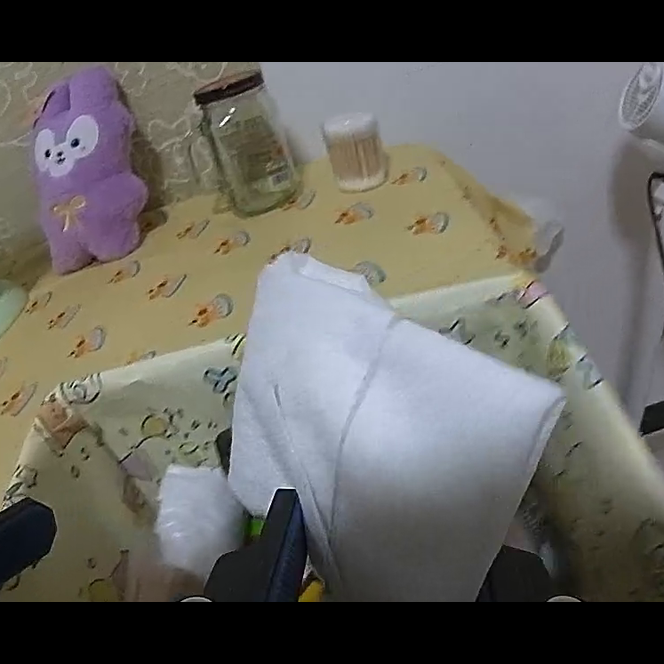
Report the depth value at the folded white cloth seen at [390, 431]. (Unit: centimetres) 10.0
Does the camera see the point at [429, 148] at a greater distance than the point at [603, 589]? Yes
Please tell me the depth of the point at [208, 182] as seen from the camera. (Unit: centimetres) 65.0
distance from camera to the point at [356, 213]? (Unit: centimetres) 49.7
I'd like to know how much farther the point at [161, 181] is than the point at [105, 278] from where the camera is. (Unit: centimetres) 11.2
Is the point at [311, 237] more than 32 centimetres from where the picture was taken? Yes
